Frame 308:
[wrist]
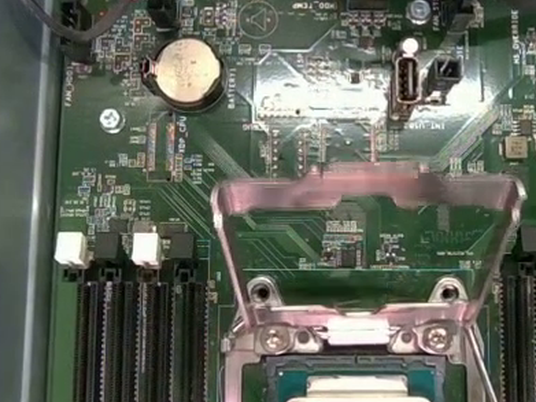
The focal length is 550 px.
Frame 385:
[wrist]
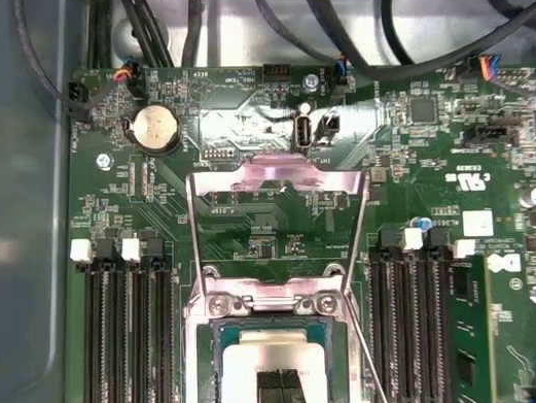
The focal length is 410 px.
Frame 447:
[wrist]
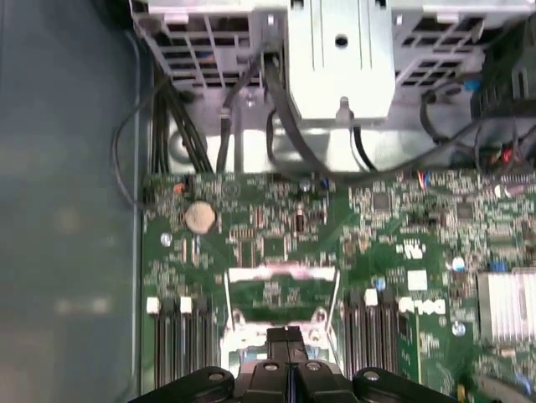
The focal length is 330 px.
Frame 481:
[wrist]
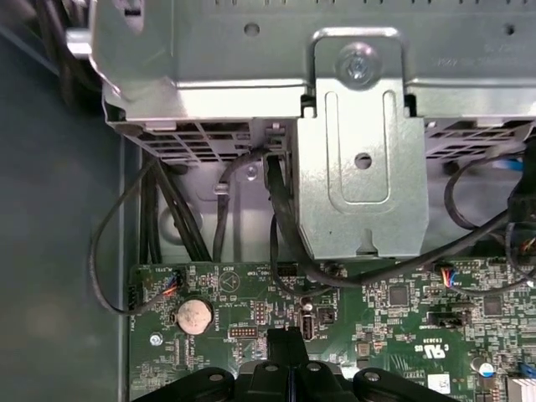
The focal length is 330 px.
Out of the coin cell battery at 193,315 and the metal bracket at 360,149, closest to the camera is the metal bracket.
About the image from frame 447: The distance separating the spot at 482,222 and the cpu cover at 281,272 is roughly 14 centimeters.
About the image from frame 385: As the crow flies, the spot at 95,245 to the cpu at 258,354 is 9 centimeters.
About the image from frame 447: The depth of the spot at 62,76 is 14 centimeters.
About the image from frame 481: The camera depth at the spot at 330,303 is 20 centimeters.
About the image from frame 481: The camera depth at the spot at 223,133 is 15 centimeters.
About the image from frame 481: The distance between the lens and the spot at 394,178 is 12 centimeters.
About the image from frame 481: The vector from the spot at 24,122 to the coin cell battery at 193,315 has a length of 13 centimeters.
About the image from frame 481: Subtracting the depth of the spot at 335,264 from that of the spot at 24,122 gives -8 centimeters.
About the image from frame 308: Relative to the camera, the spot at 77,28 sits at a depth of 17 centimeters.
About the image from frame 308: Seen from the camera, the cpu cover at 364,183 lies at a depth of 16 centimeters.
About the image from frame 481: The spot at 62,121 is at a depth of 14 centimeters.
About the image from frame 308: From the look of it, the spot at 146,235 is 15 centimeters from the camera.
